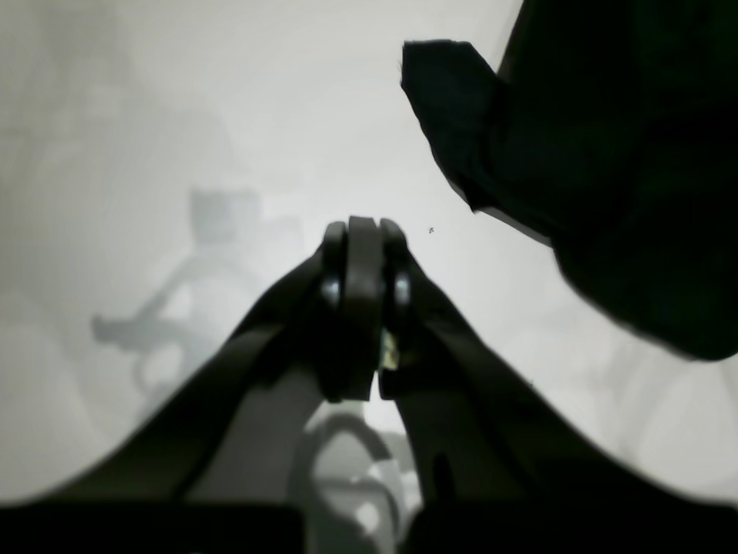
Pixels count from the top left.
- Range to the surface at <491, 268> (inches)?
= 10.6
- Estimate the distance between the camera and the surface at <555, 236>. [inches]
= 10.6
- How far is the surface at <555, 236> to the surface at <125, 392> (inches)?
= 11.2
